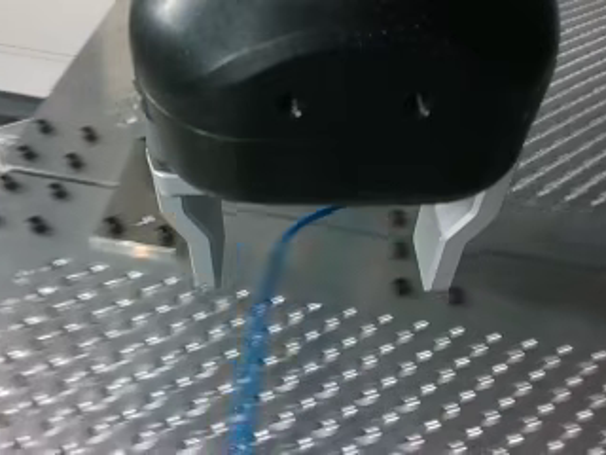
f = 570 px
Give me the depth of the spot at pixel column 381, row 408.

0.277 m

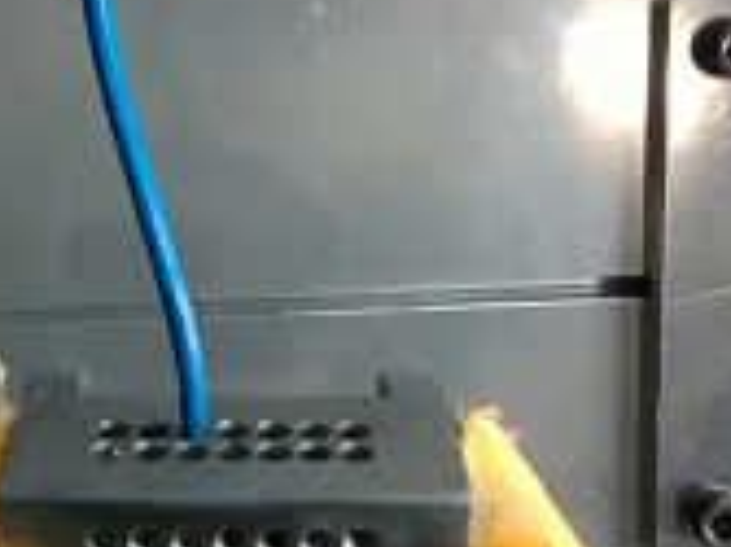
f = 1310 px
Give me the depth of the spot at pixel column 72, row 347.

0.223 m

